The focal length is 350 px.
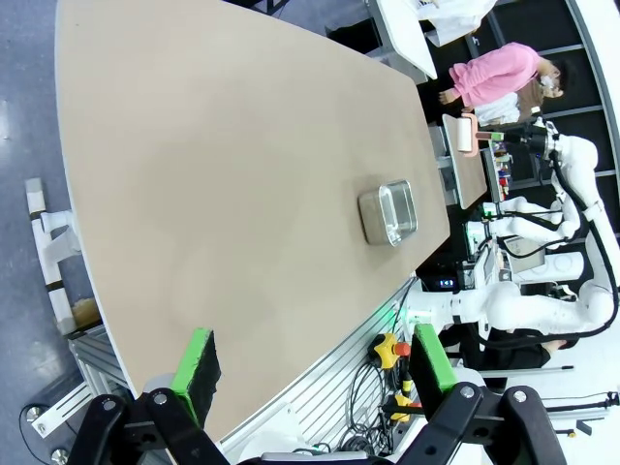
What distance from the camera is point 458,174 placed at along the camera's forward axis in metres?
2.021

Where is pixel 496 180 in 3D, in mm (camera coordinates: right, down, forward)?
(2230, -680, 3767)

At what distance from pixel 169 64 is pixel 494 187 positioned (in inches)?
162.55

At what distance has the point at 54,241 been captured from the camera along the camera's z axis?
92.7cm

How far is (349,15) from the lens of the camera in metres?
2.780

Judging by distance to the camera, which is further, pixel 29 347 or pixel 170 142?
pixel 29 347

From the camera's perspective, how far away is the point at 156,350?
13.06 inches

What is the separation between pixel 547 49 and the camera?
9.669ft

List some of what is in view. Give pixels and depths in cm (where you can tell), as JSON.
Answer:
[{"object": "table", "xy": [224, 174], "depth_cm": 43.9}, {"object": "pan", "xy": [389, 214]}]

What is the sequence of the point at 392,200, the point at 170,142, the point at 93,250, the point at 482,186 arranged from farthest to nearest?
the point at 482,186 > the point at 392,200 > the point at 170,142 > the point at 93,250

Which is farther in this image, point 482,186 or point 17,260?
point 482,186

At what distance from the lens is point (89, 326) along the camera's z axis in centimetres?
104.2

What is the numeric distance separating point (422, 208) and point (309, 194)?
56.1 centimetres

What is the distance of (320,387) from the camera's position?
761 millimetres

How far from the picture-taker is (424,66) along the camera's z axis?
4.717 feet

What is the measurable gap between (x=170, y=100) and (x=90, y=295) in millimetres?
1000

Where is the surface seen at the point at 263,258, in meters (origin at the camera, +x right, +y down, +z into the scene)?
(-0.062, 0.028, 0.477)

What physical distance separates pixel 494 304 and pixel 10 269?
1.555m
